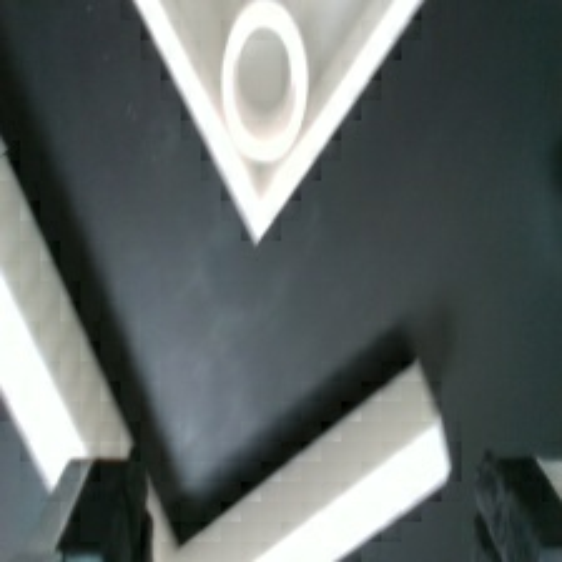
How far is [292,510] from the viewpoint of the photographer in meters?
0.20

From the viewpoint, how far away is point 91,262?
0.19 meters

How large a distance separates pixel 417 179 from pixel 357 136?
0.108ft

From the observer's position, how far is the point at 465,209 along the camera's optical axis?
0.650 ft

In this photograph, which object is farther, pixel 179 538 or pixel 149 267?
pixel 179 538

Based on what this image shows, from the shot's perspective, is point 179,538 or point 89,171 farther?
point 179,538

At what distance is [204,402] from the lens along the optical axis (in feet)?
0.69

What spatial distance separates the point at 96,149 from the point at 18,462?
110 millimetres

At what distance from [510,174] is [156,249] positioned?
17.4 cm

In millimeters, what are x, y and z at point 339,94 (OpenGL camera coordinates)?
(21, 39, -149)

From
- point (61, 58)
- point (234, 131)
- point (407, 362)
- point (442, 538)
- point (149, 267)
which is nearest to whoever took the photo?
point (234, 131)

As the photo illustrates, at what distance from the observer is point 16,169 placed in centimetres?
17.7

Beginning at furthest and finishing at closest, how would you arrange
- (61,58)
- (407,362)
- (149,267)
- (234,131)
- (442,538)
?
(442,538)
(407,362)
(149,267)
(61,58)
(234,131)

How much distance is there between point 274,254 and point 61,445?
0.356 ft

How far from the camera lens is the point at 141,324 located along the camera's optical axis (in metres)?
0.20

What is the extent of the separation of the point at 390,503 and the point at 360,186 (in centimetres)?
9.0

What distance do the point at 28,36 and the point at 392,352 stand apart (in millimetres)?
189

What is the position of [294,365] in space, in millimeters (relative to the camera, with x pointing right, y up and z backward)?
(5, -26, -210)

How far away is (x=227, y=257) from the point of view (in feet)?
0.63

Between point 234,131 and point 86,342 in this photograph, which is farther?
point 86,342

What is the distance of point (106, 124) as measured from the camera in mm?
176

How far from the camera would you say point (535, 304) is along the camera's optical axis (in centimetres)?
21.4

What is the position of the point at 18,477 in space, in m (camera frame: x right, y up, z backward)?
(-0.143, -0.061, -0.213)
